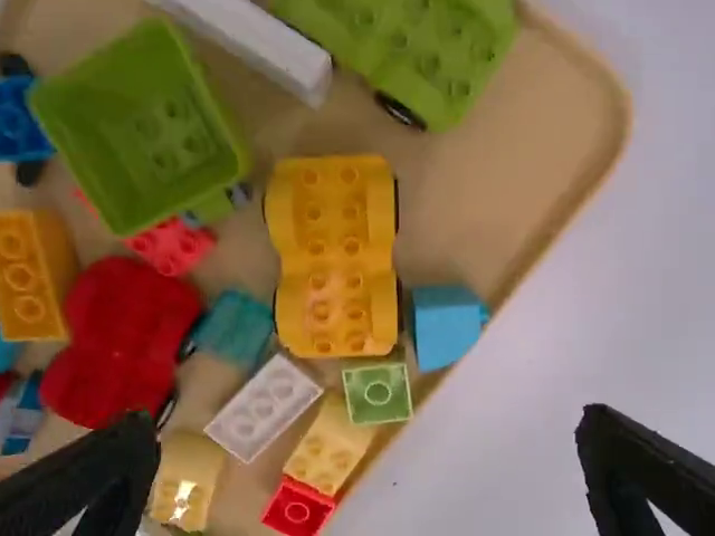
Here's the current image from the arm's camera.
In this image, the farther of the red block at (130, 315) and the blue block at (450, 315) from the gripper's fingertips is the red block.
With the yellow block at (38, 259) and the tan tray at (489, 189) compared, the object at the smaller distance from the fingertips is the tan tray.
